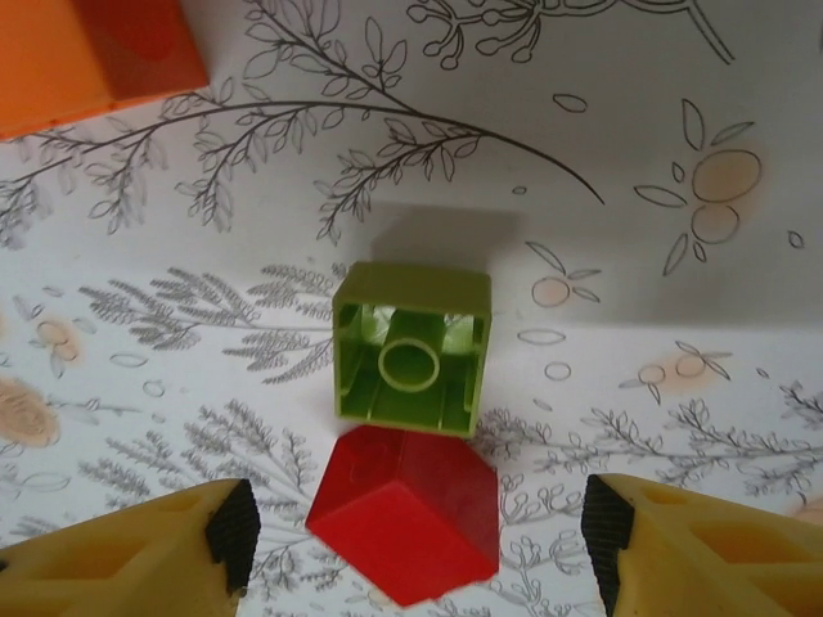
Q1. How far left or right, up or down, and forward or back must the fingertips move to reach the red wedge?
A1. Left: 2 mm / down: 20 mm / forward: 15 mm.

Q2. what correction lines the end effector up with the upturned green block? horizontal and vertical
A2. Left: 2 mm / up: 16 mm.

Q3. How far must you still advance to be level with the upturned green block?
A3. 29 mm.

